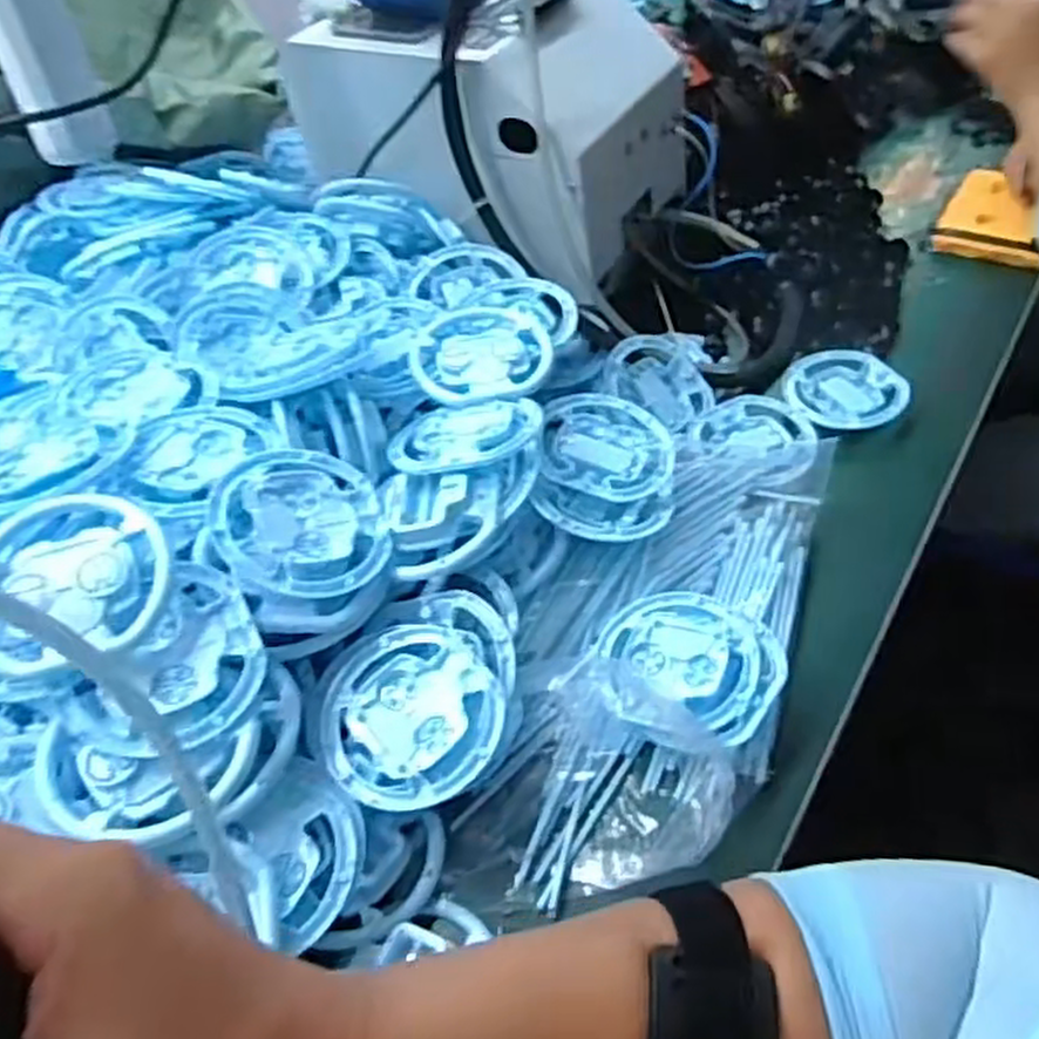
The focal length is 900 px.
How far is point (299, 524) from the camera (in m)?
0.54
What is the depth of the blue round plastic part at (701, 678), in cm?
58.6
